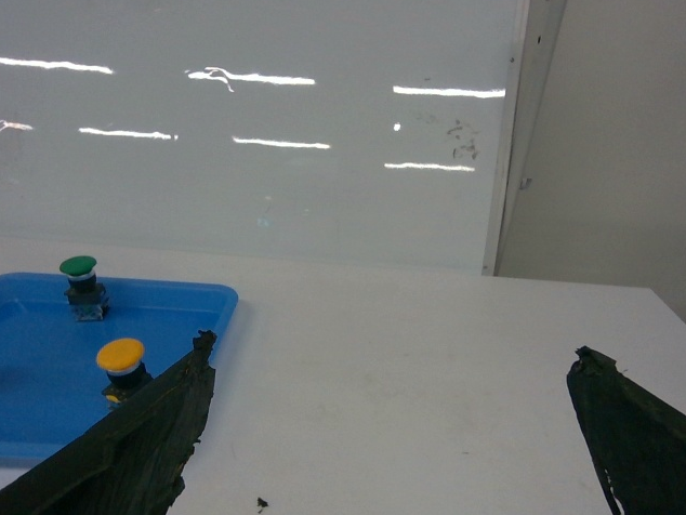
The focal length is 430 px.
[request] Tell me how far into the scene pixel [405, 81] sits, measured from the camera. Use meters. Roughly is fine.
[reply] 0.64 m.
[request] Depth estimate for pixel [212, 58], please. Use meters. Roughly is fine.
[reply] 0.64 m.
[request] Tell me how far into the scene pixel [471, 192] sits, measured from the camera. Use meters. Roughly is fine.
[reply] 0.66 m.
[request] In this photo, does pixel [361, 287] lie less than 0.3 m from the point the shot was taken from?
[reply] No.
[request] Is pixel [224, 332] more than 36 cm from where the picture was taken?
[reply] Yes.
